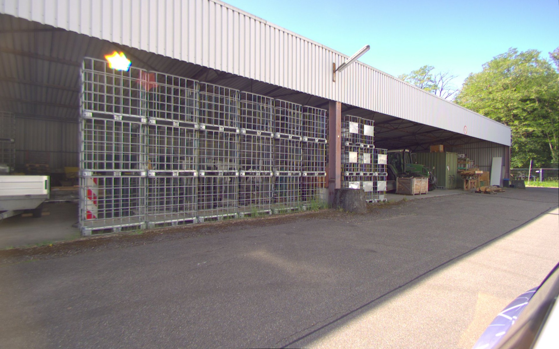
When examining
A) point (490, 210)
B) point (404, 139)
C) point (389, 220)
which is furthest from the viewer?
point (404, 139)

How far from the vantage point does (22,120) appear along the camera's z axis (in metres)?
15.9

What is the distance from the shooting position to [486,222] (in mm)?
8167

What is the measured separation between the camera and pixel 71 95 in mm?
13715

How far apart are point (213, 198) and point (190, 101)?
256 centimetres

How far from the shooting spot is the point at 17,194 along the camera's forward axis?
622cm

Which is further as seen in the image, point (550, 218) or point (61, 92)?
point (61, 92)

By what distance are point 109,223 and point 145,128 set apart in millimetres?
2356

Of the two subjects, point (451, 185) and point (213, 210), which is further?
point (451, 185)

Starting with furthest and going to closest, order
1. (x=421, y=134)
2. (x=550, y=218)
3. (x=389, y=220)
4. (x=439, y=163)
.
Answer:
(x=421, y=134) → (x=439, y=163) → (x=550, y=218) → (x=389, y=220)

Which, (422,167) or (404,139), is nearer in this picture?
(422,167)

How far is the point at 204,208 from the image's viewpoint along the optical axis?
28.6 ft

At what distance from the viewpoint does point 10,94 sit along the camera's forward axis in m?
13.2

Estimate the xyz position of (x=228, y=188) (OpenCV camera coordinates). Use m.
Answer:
(-1.28, 0.45, 7.80)

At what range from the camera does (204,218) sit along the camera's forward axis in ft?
25.3

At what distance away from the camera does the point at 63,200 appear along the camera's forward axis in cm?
1069

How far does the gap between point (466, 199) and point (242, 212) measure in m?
12.2

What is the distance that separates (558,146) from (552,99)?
6671 mm

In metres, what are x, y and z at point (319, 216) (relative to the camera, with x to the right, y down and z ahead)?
(1.32, 1.31, 8.71)

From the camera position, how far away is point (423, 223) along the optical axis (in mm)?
7872

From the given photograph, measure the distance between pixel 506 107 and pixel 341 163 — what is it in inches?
1411

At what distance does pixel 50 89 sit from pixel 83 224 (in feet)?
33.3

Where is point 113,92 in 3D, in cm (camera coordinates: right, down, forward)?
(-336, -157, 601)
